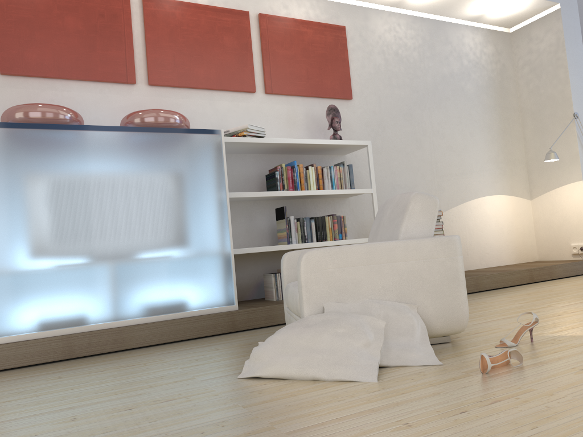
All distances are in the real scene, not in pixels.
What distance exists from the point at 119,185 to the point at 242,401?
81.4 inches

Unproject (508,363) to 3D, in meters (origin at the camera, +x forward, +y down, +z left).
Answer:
(2.19, 0.63, -0.94)

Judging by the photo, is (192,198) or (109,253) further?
(192,198)

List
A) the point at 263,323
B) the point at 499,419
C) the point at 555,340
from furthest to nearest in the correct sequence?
the point at 263,323 → the point at 555,340 → the point at 499,419

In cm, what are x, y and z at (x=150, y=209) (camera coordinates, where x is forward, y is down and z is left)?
(360, -6, 101)

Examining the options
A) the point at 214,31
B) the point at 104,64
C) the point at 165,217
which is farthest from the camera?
the point at 214,31

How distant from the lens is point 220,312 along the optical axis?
376 centimetres

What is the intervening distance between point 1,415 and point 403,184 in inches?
174

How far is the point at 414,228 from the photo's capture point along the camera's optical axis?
110 inches

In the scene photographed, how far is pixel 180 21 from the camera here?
4524 mm

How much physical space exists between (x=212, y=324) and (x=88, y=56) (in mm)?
2410

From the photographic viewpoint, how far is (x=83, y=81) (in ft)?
13.5

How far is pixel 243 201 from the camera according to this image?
183 inches

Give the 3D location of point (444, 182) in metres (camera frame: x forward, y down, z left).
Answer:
(5.87, -0.42, -1.78)

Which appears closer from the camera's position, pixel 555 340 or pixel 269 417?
pixel 269 417

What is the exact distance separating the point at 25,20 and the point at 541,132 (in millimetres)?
5761

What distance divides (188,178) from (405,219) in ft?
5.66

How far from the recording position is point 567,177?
239 inches

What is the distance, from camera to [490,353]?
2.42 m

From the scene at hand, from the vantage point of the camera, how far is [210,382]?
2.35 m

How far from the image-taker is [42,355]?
3.18 metres

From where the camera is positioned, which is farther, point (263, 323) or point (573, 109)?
point (573, 109)

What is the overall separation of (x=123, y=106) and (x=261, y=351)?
275 cm
